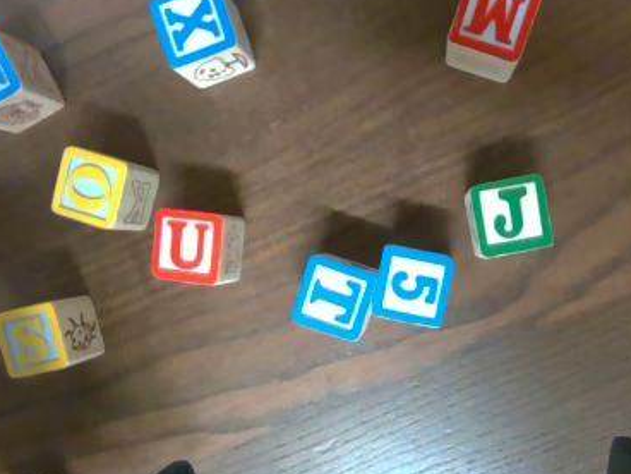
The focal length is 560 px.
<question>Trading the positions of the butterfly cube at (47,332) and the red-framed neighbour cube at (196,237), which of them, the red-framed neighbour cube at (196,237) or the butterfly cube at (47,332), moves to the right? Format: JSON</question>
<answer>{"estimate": "the butterfly cube"}</answer>
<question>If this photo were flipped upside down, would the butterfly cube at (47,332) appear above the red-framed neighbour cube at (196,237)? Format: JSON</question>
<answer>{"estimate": "yes"}</answer>
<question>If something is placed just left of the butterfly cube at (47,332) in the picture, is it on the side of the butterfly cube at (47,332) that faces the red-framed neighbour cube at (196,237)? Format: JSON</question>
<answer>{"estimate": "no"}</answer>
